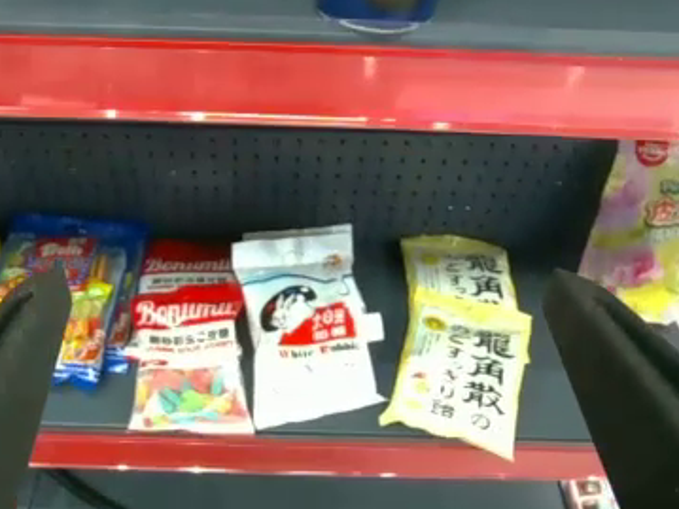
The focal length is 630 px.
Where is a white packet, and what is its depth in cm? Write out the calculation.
Location: (311, 326)
Edge pixels: (251, 335), (377, 319)
Apparent size = sqrt((377 - 251)**2 + (335 - 319)**2) = 127 px
Actual size ~ 14.4 cm
Depth = focal length * actual size / apparent size = 630 * 14.4 / 127 = 71.4 cm
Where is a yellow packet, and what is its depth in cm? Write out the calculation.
Location: (454, 402)
Edge pixels: (402, 354), (521, 387)
Apparent size = sqrt((521 - 402)**2 + (387 - 354)**2) = 123 px
Actual size ~ 12.7 cm
Depth = focal length * actual size / apparent size = 630 * 12.7 / 123 = 65.0 cm
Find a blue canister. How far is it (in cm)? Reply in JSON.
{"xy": [379, 0], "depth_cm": 30.8}
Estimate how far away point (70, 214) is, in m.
0.794
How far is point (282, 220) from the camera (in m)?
0.801
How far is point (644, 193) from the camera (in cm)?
68.9
